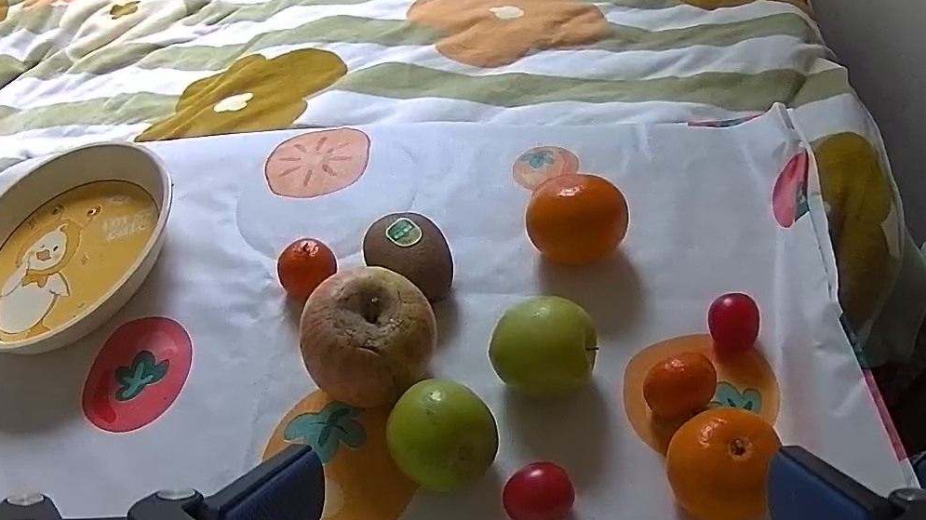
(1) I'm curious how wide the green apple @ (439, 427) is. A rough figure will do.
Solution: 0.05 metres
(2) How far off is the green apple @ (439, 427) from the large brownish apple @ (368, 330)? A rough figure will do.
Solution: 0.06 metres
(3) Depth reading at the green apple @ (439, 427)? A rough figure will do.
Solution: 0.31 metres
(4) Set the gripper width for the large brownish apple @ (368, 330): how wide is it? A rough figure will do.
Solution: 0.07 metres
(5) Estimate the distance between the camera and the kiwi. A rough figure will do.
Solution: 0.40 metres
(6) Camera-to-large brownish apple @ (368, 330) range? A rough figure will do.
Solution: 0.33 metres
